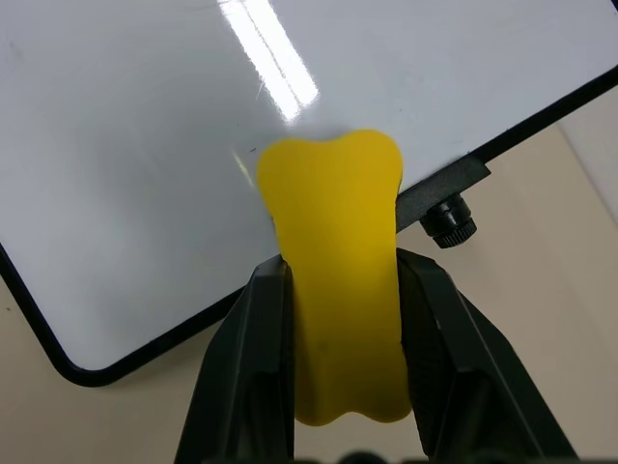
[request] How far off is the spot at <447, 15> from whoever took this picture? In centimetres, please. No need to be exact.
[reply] 11 centimetres
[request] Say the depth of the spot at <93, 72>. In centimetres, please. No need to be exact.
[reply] 11 centimetres
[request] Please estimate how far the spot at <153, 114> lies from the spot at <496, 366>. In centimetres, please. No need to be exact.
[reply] 11 centimetres
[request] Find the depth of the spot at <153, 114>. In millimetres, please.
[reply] 111 millimetres
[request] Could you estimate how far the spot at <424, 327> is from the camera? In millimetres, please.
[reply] 71 millimetres
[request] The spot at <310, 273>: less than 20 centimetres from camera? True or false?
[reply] True
